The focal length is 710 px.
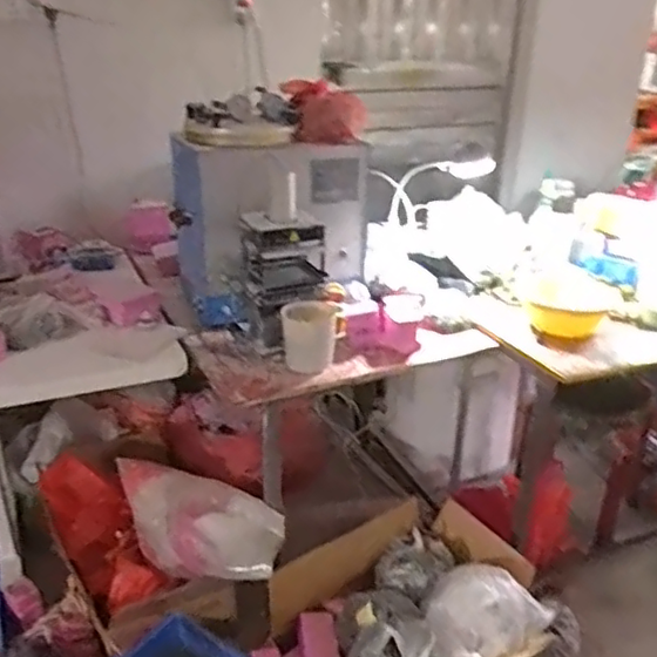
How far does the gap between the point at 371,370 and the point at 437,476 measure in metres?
0.832

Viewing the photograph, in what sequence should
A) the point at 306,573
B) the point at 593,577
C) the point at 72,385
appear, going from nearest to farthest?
the point at 72,385
the point at 306,573
the point at 593,577

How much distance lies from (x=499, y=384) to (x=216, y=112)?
45.14 inches

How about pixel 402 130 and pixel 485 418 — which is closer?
pixel 485 418

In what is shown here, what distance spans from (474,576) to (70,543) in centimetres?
92.9

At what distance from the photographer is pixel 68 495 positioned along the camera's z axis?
1.772m

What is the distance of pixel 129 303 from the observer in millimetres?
1683

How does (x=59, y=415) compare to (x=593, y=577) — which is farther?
(x=59, y=415)

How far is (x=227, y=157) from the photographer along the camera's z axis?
60.29 inches

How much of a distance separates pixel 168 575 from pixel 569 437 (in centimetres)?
143.6

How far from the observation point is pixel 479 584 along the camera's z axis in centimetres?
146.9

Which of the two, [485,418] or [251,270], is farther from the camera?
[485,418]

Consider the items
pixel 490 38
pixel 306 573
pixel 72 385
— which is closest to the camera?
pixel 72 385

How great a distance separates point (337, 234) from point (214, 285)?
30.9 centimetres

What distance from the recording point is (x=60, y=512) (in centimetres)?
175.3

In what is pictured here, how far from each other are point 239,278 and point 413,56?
142.7 centimetres

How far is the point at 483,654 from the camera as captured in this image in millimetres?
1406

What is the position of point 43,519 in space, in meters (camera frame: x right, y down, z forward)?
(-0.741, 0.498, 1.886)

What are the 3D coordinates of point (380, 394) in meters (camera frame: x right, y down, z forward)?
(0.175, 0.222, 2.374)

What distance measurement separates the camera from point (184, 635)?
140.8 centimetres

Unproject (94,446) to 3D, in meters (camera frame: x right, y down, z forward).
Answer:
(-0.646, 0.327, 1.999)

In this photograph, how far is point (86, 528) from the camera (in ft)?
5.582

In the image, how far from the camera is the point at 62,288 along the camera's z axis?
1809 mm
